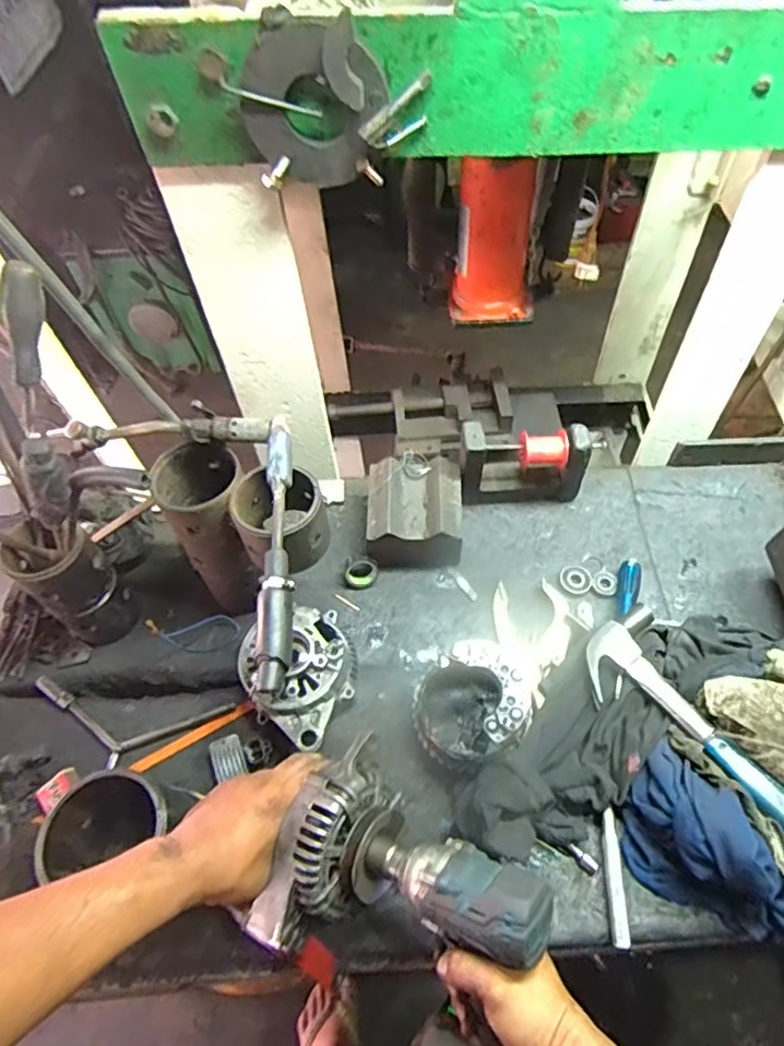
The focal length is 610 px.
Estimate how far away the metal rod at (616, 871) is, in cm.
61.6
